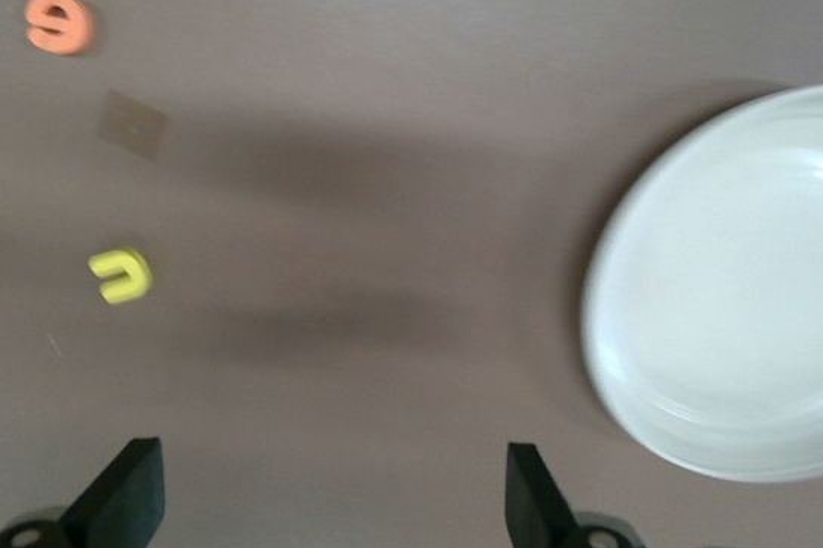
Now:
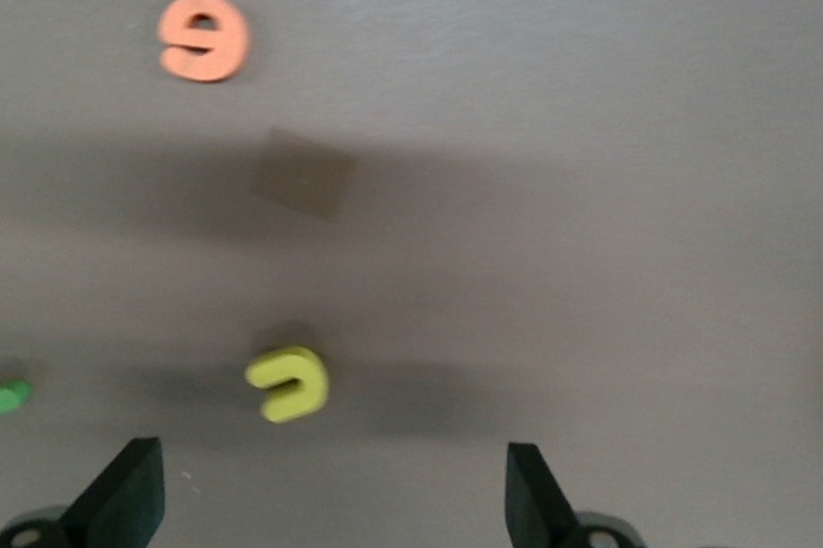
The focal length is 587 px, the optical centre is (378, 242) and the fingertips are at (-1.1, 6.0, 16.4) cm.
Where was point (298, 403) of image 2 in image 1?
[128, 290]
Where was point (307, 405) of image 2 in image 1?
[134, 292]
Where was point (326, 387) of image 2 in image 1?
[150, 280]
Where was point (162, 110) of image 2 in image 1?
[29, 72]
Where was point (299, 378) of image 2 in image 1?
[129, 272]
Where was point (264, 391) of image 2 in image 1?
[103, 279]
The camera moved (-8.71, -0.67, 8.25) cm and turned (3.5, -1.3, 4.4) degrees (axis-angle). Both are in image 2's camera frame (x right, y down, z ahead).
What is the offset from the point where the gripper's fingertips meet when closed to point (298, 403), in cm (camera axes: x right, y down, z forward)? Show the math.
Match in image 1: (128, 290)
Lens distortion: small
Corrected for the turn = (128, 290) rotated by (-3.5, 1.3, -4.4) degrees = (147, 344)
Shift in x = 147 - 298 = -151 px
Pixels from centre = 147 - 378 = -231 px
Depth = (focal length · move right - pixels from centre · move ahead) / shift = (587 · (-8.71) - (-231) · 8.25) / (-151) = (-5112.77 - (-1905.75)) / (-151) = -3207.02 / (-151) = 21.2 cm
Right of the camera = (x - centre x) · depth / focal length = (298 - 378) · 21.2 / 587 = -2.9 cm
Down from the camera = (y - centre y) · depth / focal length = (403 - 242) · 21.2 / 587 = 5.8 cm
Offset = (right, down, depth) - fingertips = (-2.9, 5.8, 21.2) - (-1.1, 6.0, 16.4) = (-1.8, -0.2, 4.8) cm
Between the fingers? no
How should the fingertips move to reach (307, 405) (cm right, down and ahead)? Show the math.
Match in image 1: (134, 292)
Lens distortion: small
Corrected for the turn = (134, 292) rotated by (-3.5, 1.3, -4.4) degrees = (153, 346)
Shift in x = 153 - 307 = -154 px
Pixels from centre = 153 - 378 = -225 px
Depth = (focal length · move right - pixels from centre · move ahead) / shift = (587 · (-8.71) - (-225) · 8.25) / (-154) = (-5112.77 - (-1856.25)) / (-154) = -3256.52 / (-154) = 21.1 cm
Right of the camera = (x - centre x) · depth / focal length = (307 - 378) · 21.1 / 587 = -2.6 cm
Down from the camera = (y - centre y) · depth / focal length = (405 - 242) · 21.1 / 587 = 5.9 cm
Offset = (right, down, depth) - fingertips = (-2.6, 5.9, 21.1) - (-1.1, 6.0, 16.4) = (-1.5, -0.1, 4.7) cm
Between the fingers? no
